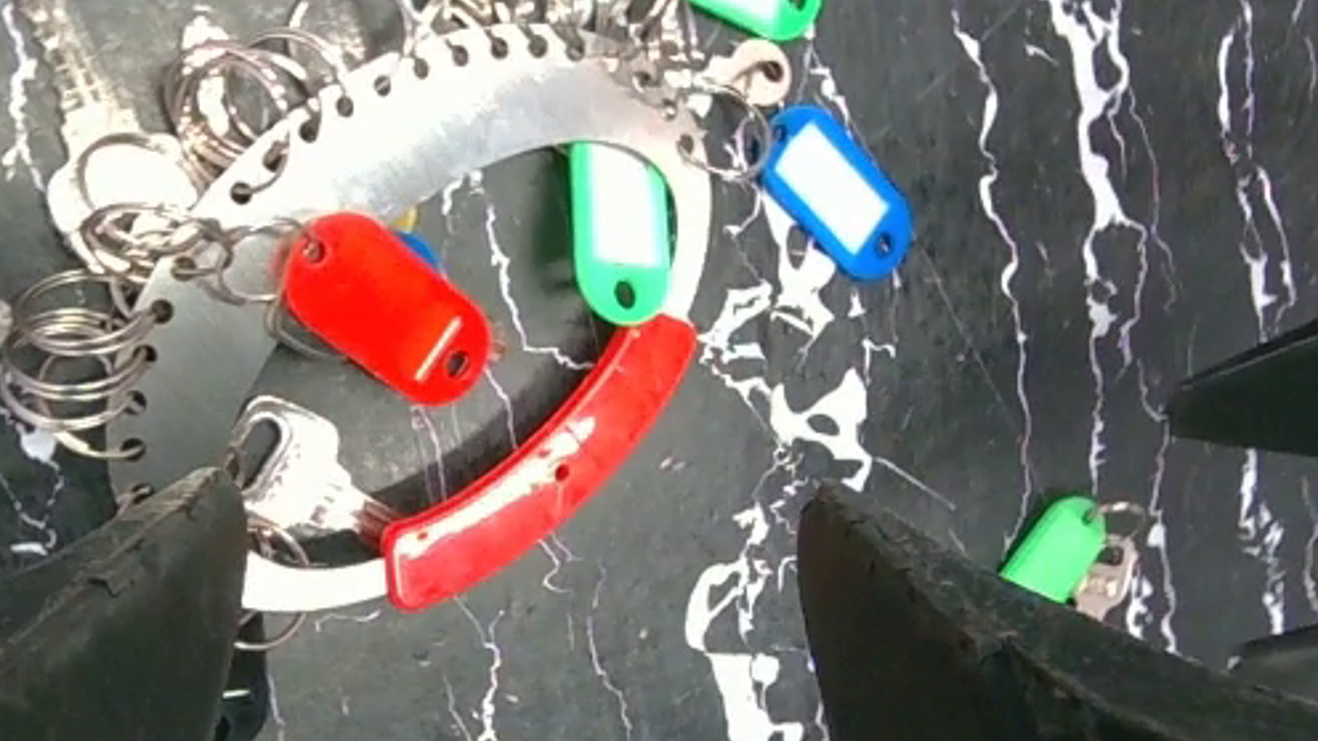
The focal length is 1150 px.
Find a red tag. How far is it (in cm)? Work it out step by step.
Pixel: (386, 306)
Endpoints: (343, 359), (427, 263)
Size in pixels = √((427 - 343)² + (359 - 263)²) = 128 px
Real size ≈ 2.3 cm
Distance = focal length · real size / size in pixels = 1150 · 2.3 / 128 = 20.7 cm
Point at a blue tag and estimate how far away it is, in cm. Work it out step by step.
Pixel: (833, 189)
Endpoints: (800, 226), (873, 159)
Size in pixels = √((873 - 800)² + (226 - 159)²) = 99 px
Real size ≈ 2.4 cm
Distance = focal length · real size / size in pixels = 1150 · 2.4 / 99 = 27.9 cm
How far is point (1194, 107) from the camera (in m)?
0.31
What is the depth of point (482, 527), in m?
0.22
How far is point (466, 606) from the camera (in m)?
0.24
